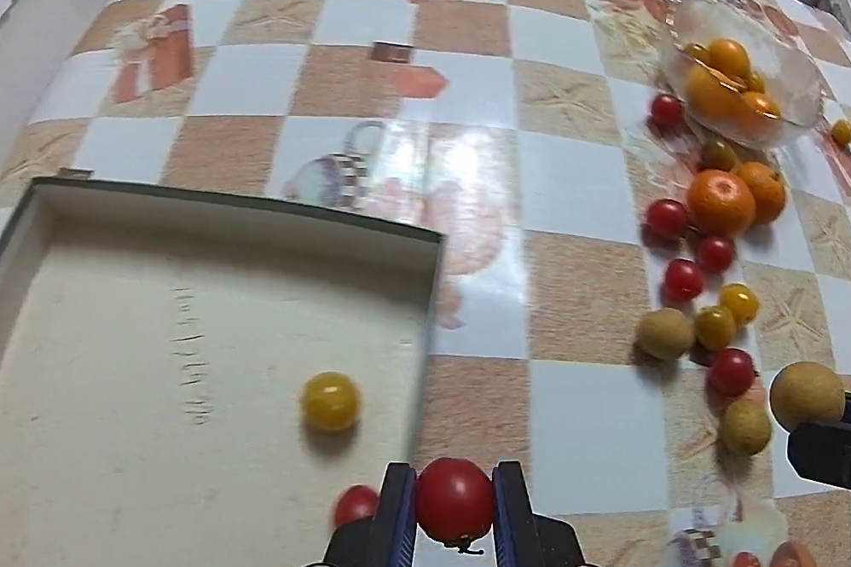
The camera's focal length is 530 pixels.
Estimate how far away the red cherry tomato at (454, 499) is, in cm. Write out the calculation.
Real size ~ 2.0 cm
Edge pixels: (451, 545), (457, 458)
Apparent size = sqrt((457 - 451)**2 + (545 - 458)**2) = 87 px
Distance from the camera = focal length * real size / apparent size = 530 * 2.0 / 87 = 12.2 cm
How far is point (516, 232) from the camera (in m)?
0.25
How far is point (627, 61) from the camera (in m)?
0.31
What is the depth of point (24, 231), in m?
0.19
